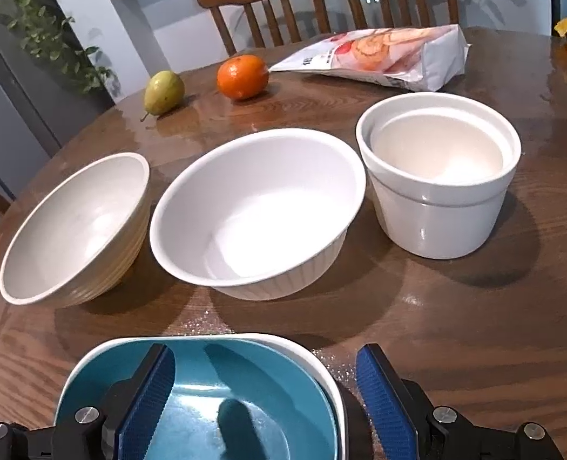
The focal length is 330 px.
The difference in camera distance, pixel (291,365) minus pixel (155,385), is 2.6 cm.
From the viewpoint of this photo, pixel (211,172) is 20.7 cm away.
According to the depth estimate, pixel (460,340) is 13.4 cm from the camera.
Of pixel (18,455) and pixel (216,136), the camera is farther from pixel (216,136).
